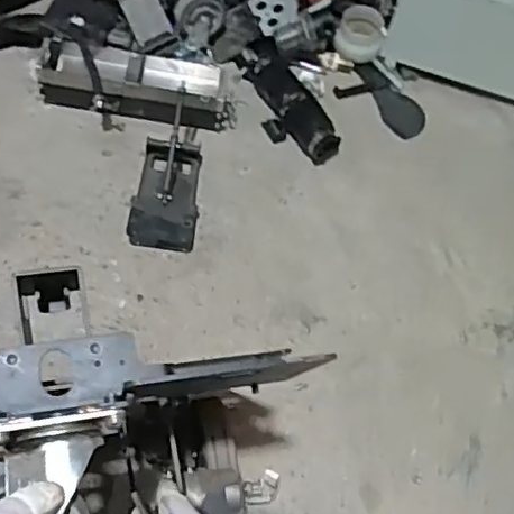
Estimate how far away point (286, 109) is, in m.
1.237
